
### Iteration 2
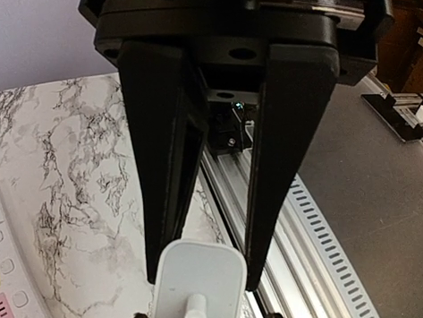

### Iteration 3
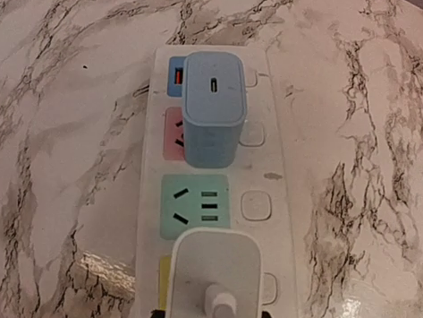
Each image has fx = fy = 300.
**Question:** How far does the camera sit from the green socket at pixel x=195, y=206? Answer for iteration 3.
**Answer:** roughly 14.8 cm

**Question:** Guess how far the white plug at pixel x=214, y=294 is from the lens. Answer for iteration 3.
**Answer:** roughly 7.5 cm

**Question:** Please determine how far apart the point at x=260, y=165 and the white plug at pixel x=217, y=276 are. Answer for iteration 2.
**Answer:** roughly 3.5 cm

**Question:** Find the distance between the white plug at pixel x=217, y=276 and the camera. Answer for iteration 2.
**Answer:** roughly 8.5 cm

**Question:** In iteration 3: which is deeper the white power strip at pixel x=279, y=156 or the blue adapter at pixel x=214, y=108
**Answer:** the white power strip

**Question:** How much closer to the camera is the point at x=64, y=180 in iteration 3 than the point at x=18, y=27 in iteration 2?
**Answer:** 28.3 cm

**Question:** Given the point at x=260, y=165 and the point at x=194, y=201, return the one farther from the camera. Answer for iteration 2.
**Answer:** the point at x=194, y=201

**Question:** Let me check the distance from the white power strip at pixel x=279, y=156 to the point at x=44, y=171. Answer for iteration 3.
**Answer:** roughly 15.1 cm

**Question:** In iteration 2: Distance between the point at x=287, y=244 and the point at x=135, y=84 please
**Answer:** roughly 32.7 cm

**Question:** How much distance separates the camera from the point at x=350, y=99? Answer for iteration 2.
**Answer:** roughly 63.3 cm

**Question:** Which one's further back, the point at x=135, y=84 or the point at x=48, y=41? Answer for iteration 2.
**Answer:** the point at x=48, y=41

